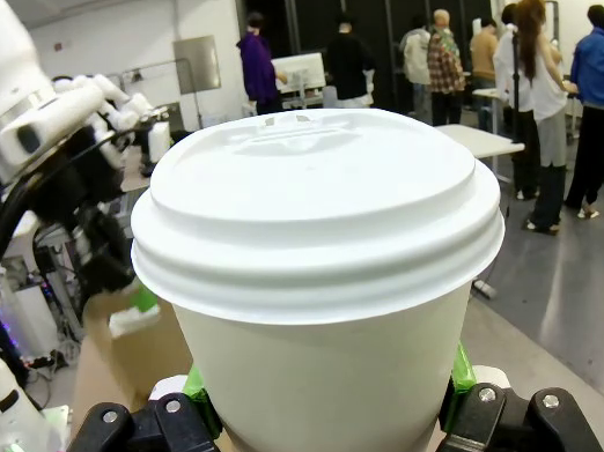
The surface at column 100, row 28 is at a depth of 5.3 metres.
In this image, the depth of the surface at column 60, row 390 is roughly 1.8 metres.
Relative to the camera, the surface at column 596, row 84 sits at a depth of 2.5 metres.
